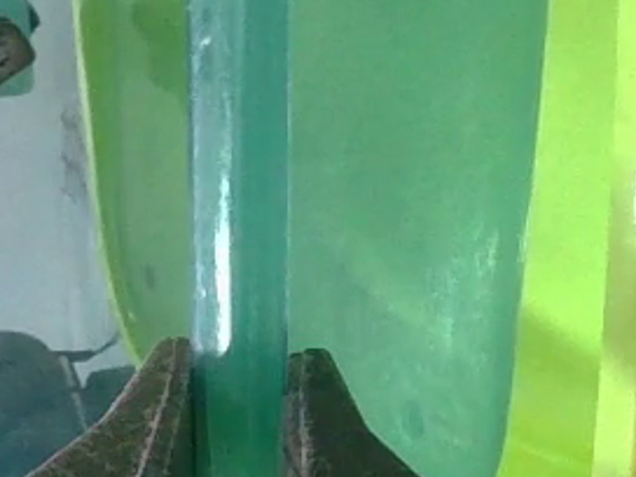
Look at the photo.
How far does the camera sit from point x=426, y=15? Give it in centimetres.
About 14.1 centimetres
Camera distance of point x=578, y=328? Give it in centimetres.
About 24.1 centimetres
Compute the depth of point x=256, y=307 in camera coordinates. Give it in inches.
About 4.8 inches
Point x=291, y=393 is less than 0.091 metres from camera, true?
No
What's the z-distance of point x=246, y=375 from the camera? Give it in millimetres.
About 123 millimetres
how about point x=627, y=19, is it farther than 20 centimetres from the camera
No
